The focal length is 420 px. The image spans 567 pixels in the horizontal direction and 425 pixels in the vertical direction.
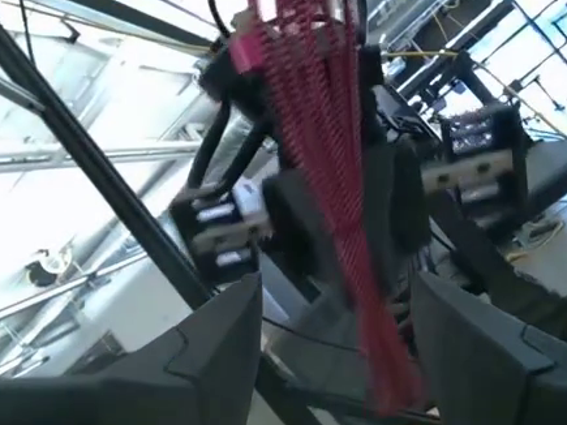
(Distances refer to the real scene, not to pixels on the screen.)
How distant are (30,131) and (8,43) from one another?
8.811 ft

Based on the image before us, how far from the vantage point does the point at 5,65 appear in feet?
2.218

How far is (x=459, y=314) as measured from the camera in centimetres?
7.9

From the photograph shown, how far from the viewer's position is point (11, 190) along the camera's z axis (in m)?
3.347

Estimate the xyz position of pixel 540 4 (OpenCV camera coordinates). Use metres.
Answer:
(2.747, -2.222, 4.392)

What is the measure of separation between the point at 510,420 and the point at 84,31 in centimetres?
310.5

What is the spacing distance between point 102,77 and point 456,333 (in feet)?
10.953

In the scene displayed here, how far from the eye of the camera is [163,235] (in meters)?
0.655

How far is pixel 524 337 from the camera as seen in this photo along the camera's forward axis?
69 mm

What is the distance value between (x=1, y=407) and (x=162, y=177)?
16.050ft

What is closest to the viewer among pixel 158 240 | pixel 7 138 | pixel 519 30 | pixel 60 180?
pixel 158 240

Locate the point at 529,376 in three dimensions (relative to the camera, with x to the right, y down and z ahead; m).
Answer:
(0.036, 0.024, 0.059)

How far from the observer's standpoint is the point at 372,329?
15.3 centimetres

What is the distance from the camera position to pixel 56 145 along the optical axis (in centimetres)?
314.7

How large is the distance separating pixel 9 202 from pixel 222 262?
3828 millimetres

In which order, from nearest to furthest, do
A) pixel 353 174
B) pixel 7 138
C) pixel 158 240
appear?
pixel 353 174, pixel 158 240, pixel 7 138

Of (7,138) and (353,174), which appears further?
(7,138)

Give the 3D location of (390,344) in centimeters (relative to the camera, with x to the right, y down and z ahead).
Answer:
(3.9, 4.8, 15.2)

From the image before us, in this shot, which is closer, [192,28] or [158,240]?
[158,240]

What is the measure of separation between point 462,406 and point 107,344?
218.61 inches

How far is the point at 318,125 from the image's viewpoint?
0.149 meters

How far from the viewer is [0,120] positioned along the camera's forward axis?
2843 mm

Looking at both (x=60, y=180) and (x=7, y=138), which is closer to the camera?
(x=7, y=138)
